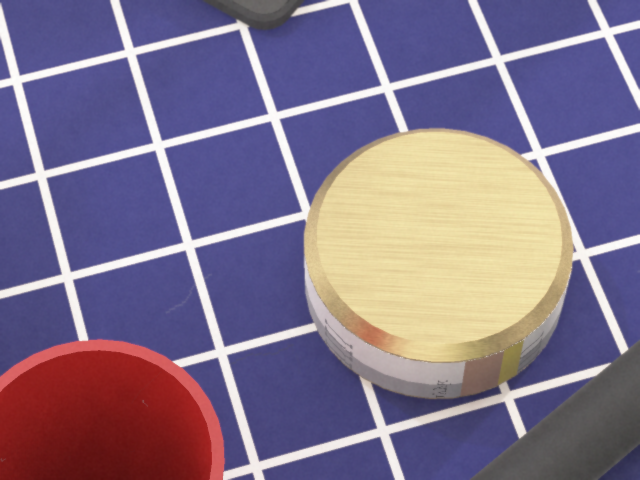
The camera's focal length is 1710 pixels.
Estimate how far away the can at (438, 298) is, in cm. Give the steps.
Actual size ≈ 8.7 cm
Endpoints: (438, 129), (438, 398)
Apparent size = 398 − 129 = 269 px
Distance = focal length × actual size / apparent size = 1710 × 8.7 / 269 = 55.3 cm
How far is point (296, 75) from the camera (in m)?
0.612
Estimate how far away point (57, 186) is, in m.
0.589
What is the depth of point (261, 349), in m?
0.557
